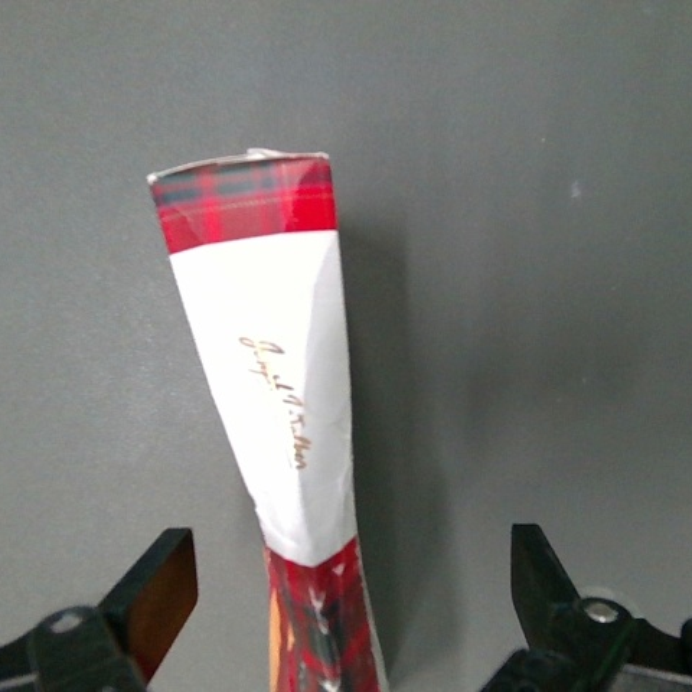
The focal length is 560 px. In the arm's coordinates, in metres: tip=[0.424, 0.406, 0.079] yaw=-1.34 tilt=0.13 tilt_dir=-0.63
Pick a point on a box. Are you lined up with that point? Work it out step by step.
Box: pixel (271, 389)
Spot straight below the gripper: (349, 532)
Error right in the image ≈ -0.017 m
Error up in the image ≈ 0.047 m
Image right, in the arm's axes = (cos(yaw), sin(yaw)) = (cos(-1.34), sin(-1.34)) = (0.229, -0.973)
Image up, in the arm's axes = (-sin(yaw), cos(yaw)) = (0.973, 0.229)
Move = error right × image right + error up × image up = -0.017 × (0.229, -0.973) + 0.047 × (0.973, 0.229) = (0.042, 0.027) m
New position = tip + move = (0.424, 0.406) + (0.042, 0.027) = (0.466, 0.433) m
Length of the move = √(0.042² + 0.027²) = 0.050 m
Lined up (within 0.02 m)? 0.050 ≥ 0.02, so no
